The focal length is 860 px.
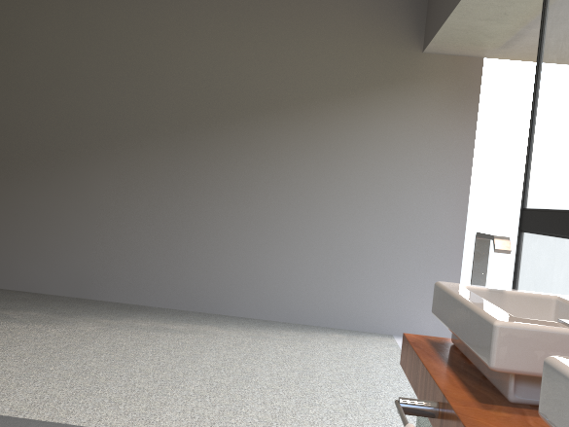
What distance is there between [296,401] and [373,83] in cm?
343

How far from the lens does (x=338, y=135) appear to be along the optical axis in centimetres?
713

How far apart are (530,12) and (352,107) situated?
2.01m

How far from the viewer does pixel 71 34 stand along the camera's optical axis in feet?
23.6

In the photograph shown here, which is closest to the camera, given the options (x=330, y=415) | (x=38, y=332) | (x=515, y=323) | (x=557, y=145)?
(x=515, y=323)

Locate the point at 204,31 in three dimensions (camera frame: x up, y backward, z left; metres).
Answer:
(1.52, -7.16, 0.67)

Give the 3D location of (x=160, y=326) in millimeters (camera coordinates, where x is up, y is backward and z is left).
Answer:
(-823, -6252, 908)

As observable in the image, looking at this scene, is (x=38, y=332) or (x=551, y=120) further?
(x=38, y=332)

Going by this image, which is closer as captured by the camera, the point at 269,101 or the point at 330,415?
the point at 330,415

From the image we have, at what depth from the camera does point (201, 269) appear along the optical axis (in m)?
7.19

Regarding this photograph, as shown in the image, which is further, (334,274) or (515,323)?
(334,274)

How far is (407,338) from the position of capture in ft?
7.20

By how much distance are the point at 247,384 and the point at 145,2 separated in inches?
150

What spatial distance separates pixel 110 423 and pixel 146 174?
3.80 m

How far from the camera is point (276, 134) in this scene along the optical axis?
7150 mm

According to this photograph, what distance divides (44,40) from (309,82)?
7.49ft

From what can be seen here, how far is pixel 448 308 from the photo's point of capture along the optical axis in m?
1.98

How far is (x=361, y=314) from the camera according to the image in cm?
715

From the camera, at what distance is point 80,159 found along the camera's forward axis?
284 inches

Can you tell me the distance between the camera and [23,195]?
723cm

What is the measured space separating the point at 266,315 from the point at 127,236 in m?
1.33

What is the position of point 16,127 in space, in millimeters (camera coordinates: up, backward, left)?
(732, -7227, 2293)

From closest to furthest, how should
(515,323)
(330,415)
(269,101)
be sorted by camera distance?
(515,323) → (330,415) → (269,101)
